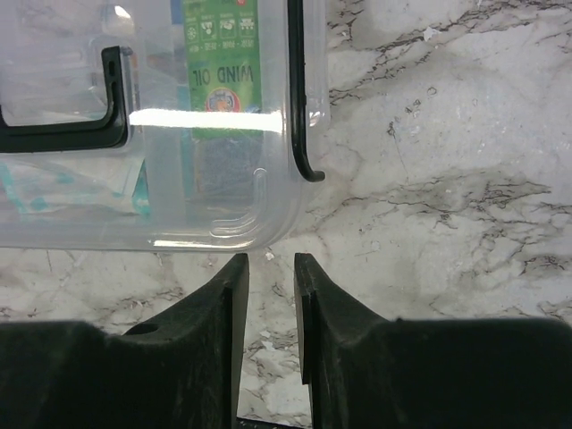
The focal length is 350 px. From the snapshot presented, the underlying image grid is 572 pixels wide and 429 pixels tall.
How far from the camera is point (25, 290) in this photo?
0.35 meters

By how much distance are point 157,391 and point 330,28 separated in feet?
0.83

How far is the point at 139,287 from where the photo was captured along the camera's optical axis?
314 mm

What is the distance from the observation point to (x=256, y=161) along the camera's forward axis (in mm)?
139

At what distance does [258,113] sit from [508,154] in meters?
0.18

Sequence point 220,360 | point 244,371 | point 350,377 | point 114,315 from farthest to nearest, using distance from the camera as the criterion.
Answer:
point 114,315 → point 244,371 → point 220,360 → point 350,377

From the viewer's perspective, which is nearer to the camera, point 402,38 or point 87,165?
point 87,165

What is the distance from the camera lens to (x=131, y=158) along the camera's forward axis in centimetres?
14.8

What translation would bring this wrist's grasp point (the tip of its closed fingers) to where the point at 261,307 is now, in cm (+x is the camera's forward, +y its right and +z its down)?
(14.0, -1.5, 5.6)

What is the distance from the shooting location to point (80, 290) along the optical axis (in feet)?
1.08

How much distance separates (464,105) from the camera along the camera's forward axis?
0.23 metres

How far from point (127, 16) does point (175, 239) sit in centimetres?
9.4

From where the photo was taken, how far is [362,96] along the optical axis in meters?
0.25

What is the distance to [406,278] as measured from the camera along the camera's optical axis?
25.9 centimetres

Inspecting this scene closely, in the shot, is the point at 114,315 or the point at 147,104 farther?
the point at 114,315

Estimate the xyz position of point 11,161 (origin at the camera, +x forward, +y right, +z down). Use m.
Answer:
(0.163, -0.130, -0.026)

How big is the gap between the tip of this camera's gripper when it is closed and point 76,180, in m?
0.10

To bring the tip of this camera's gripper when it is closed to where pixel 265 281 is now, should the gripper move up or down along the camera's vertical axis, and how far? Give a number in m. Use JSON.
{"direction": "down", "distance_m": 0.034}

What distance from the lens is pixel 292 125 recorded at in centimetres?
13.2

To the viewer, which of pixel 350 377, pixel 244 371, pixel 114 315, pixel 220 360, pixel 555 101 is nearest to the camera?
pixel 350 377

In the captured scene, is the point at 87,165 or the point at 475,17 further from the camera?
the point at 475,17

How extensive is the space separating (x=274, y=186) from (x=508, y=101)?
18.4 cm

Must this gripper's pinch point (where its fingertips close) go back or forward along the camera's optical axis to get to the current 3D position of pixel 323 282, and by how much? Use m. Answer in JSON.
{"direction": "back", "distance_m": 0.044}

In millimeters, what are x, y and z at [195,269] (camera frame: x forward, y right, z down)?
(298, -78, 45)

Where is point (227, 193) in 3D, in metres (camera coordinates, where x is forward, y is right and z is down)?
(0.144, -0.025, -0.009)

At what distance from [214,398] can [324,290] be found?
0.133 ft

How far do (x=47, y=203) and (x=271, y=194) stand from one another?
0.362ft
